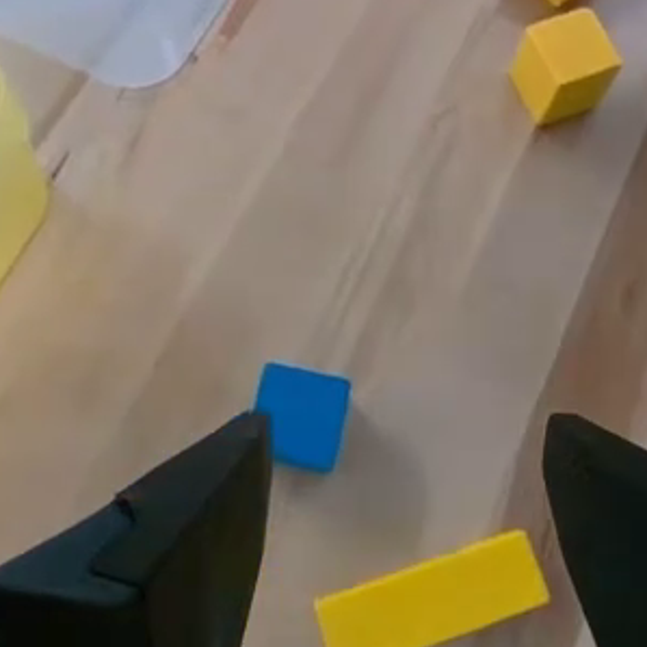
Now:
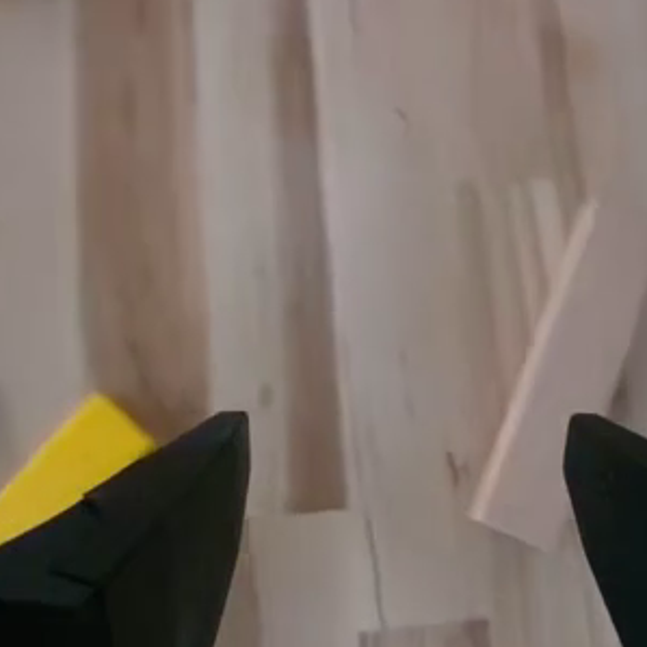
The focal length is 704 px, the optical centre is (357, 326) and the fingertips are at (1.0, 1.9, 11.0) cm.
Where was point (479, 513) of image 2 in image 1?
out of view
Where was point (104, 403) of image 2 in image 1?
[529, 544]
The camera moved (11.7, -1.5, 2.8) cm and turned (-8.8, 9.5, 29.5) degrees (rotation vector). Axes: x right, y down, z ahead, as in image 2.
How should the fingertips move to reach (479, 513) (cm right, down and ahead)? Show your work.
Same point in image 1: out of view, so can't triangulate
Estimated depth ≈ 23.3 cm
Right of the camera = (x − centre x) × depth / focal length = (479 − 357) × 23.3 / 704 = 4.0 cm
Down from the camera = (y − centre y) × depth / focal length = (513 − 326) × 23.3 / 704 = 6.2 cm
Offset = (right, down, depth) − fingertips = (4.0, 6.2, 23.3) − (1.0, 1.9, 11.0) = (3.0, 4.3, 12.3) cm
Between the fingers? no
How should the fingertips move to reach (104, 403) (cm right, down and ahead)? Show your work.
Same point in image 1: (529, 544)
Lens distortion: small
With the camera's turn undone = (529, 544) rotated by (8.8, -9.5, -29.5) degrees = (464, 352)
Shift in x = 464 − 104 = 360 px
Pixels from centre = 464 − 357 = 107 px
Depth = (focal length × move right − pixels from centre × move ahead) / shift = (704 × 11.7 − 107 × 2.8) / 360 = (8236.8 − 299.6) / 360 = 7937.2 / 360 = 22.0 cm
Right of the camera = (x − centre x) × depth / focal length = (104 − 357) × 22.0 / 704 = -7.9 cm
Down from the camera = (y − centre y) × depth / focal length = (403 − 326) × 22.0 / 704 = 2.4 cm
Offset = (right, down, depth) − fingertips = (-7.9, 2.4, 22.0) − (1.0, 1.9, 11.0) = (-8.9, 0.5, 11.0) cm
Between the fingers? no
